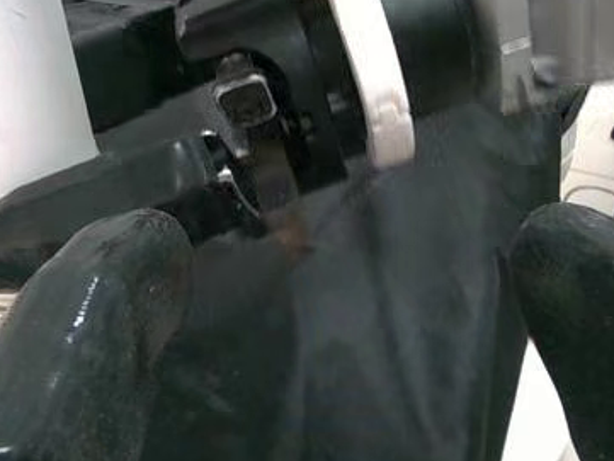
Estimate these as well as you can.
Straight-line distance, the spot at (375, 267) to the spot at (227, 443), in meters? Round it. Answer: About 0.09 meters
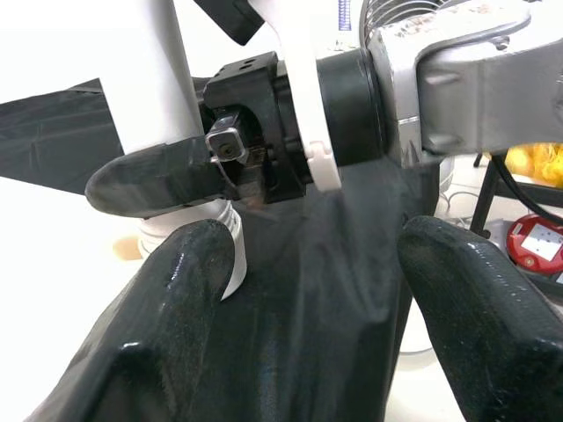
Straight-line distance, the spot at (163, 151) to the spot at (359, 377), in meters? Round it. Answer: About 0.14 meters
